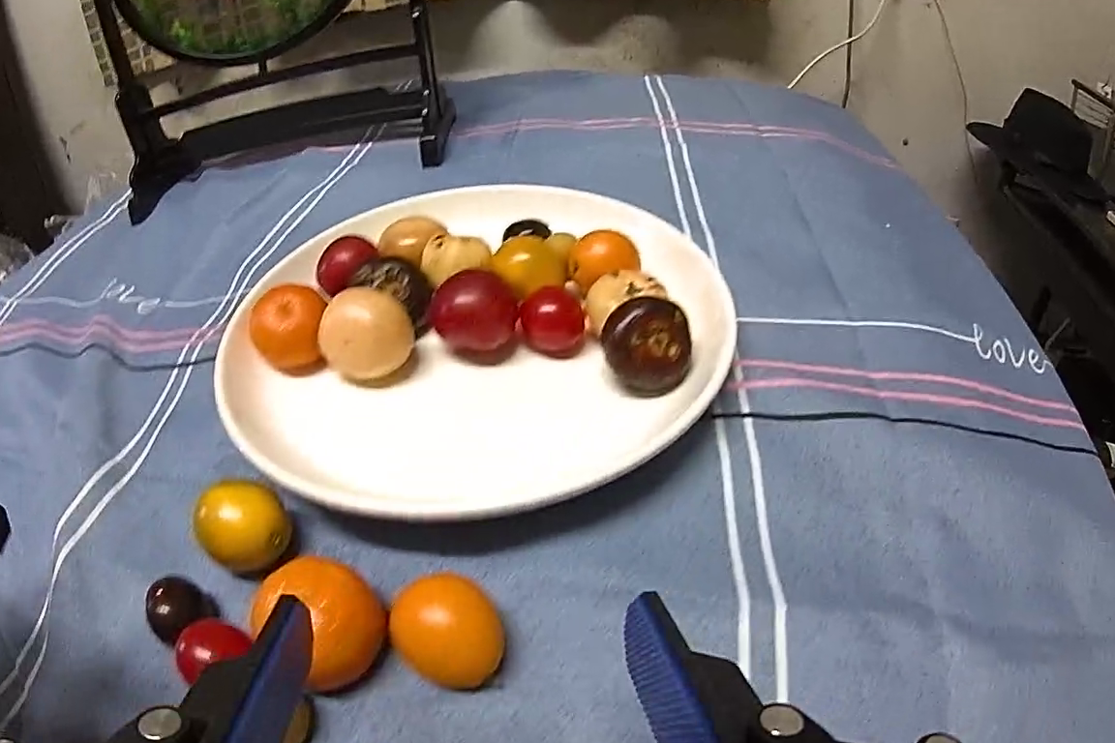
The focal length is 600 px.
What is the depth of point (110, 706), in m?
0.19
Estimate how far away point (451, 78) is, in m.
1.05
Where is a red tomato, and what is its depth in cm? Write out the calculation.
Position in the image: (553, 320)
Endpoints: (552, 287), (552, 355)
Span in the image = 355 − 287 = 68 px
Real span ≈ 3.3 cm
Depth = focal length × real span / span in the image = 600 × 3.3 / 68 = 29.1 cm
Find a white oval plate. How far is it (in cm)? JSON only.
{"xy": [461, 438], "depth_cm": 26.1}
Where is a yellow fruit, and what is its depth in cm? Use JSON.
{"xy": [240, 521], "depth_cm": 21.5}
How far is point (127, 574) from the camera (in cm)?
23.7
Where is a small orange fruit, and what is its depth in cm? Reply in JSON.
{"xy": [347, 617], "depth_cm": 18.3}
